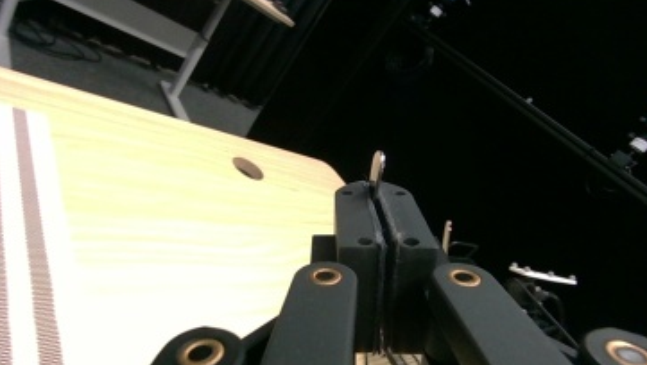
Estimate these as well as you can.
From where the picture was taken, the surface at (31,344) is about 8.7 in away.
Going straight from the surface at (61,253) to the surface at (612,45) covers 57.2 in.
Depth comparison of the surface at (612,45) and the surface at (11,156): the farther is the surface at (612,45).
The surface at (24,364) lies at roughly 8.4 in from the camera.
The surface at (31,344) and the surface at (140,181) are 7.6 in apart.
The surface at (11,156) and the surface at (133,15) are 70.7 in apart.
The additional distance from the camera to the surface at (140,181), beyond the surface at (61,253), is 4.4 in.
